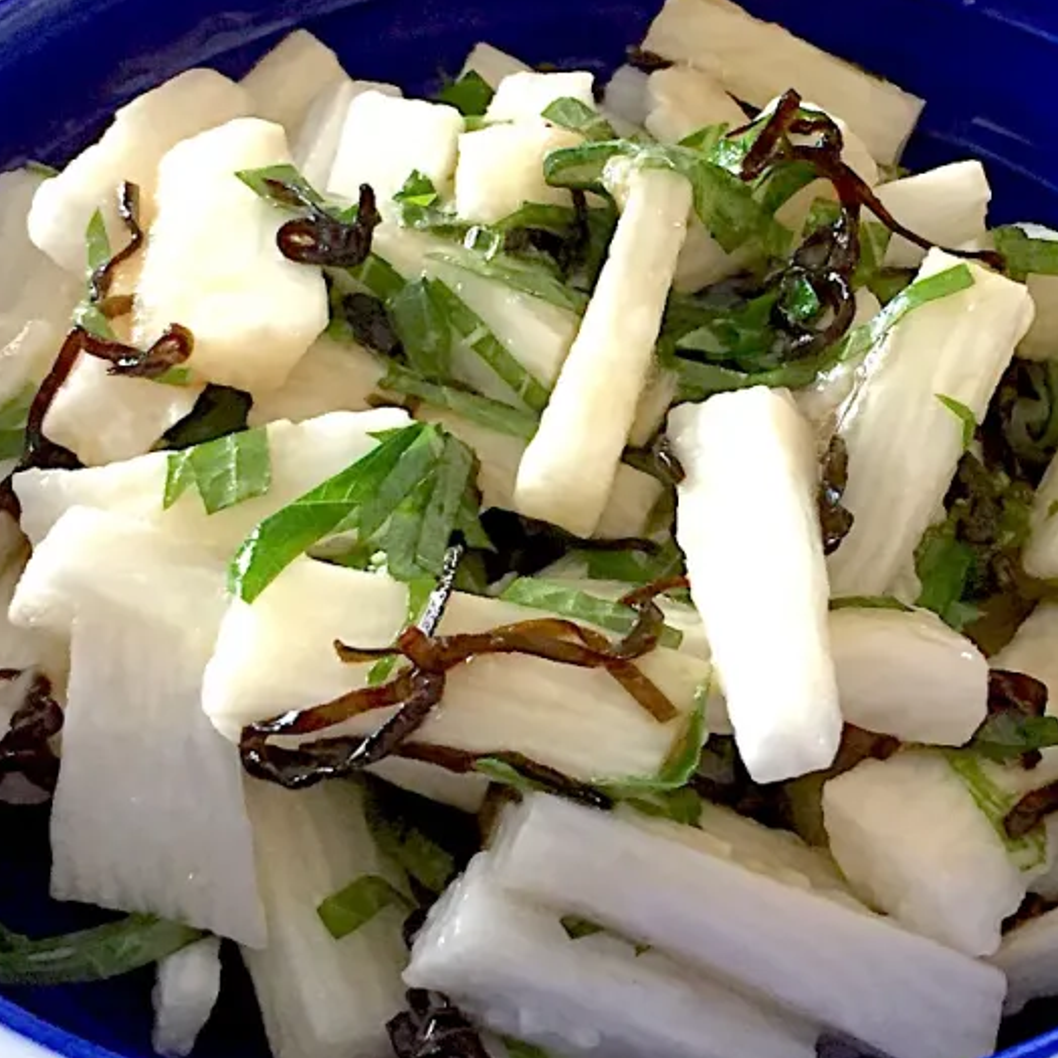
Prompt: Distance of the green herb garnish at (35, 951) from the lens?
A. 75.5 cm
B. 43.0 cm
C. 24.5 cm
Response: C

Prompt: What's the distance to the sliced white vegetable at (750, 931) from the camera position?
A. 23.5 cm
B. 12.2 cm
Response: A

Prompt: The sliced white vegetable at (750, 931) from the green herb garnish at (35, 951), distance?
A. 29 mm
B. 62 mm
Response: B

